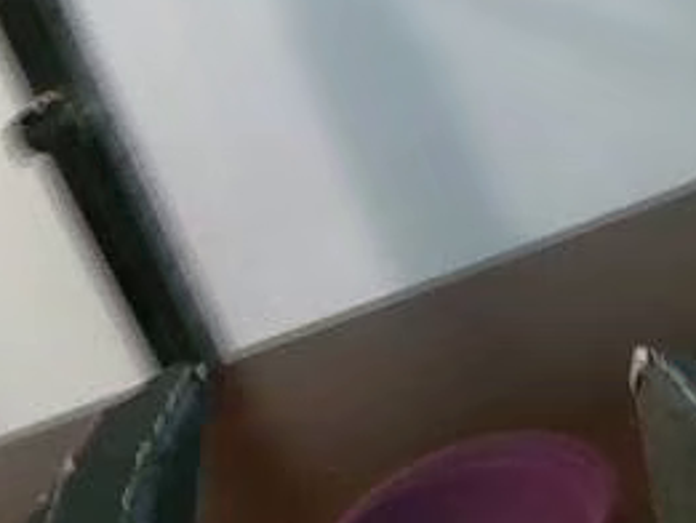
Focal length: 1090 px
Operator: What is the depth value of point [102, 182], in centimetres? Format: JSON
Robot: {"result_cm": 74.9}
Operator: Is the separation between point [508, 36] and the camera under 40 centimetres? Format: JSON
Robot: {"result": false}
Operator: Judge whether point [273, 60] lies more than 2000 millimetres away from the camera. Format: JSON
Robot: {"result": false}
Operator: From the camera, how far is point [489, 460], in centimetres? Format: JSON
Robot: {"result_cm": 33.5}
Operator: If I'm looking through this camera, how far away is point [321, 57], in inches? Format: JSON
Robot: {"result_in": 35.4}
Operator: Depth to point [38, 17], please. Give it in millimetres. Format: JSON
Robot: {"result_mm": 736}
